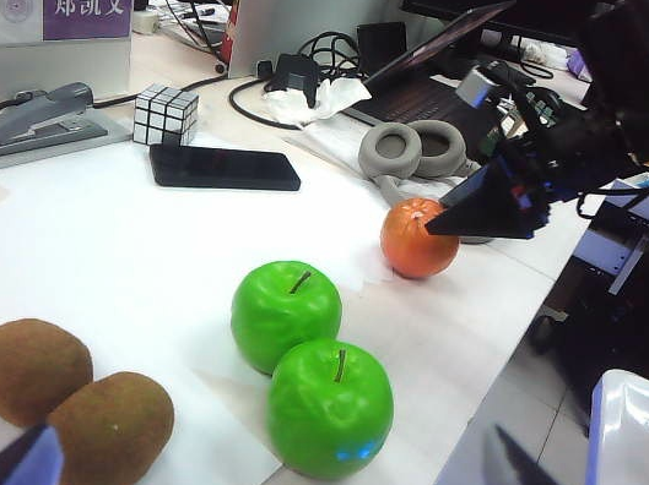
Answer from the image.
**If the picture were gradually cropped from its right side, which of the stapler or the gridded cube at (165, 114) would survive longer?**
The stapler.

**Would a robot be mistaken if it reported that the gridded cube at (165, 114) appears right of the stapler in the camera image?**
No.

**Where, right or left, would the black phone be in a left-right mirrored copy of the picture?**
Right.

